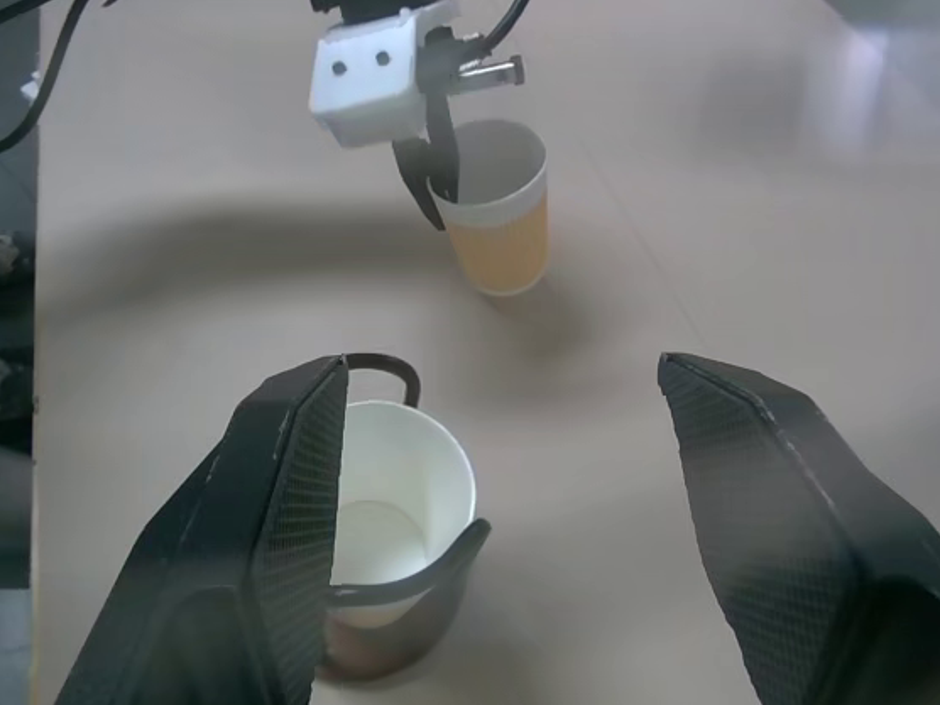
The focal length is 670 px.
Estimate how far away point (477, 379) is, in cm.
38.6
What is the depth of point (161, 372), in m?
0.371
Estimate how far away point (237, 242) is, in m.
0.426
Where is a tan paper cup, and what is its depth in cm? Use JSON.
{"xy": [499, 218], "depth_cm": 35.3}
